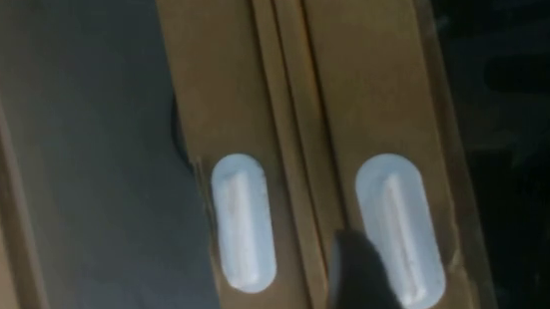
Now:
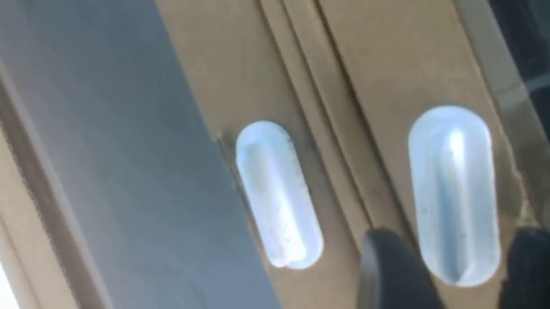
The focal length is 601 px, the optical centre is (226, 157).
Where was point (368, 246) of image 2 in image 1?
on the gripper
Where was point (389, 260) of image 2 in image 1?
on the gripper
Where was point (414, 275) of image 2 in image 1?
on the gripper
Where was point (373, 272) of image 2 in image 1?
on the gripper
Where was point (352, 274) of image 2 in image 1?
out of view
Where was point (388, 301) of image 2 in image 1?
on the gripper
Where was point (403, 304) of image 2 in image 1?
on the gripper
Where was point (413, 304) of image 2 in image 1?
on the gripper
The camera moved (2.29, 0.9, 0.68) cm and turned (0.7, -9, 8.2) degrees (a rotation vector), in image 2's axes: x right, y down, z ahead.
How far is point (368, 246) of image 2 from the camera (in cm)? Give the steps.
In image 1: it moves with the camera, so can't triangulate
Estimated depth: about 10.9 cm
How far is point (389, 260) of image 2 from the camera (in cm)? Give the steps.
In image 1: it moves with the camera, so can't triangulate
Estimated depth: about 9.4 cm
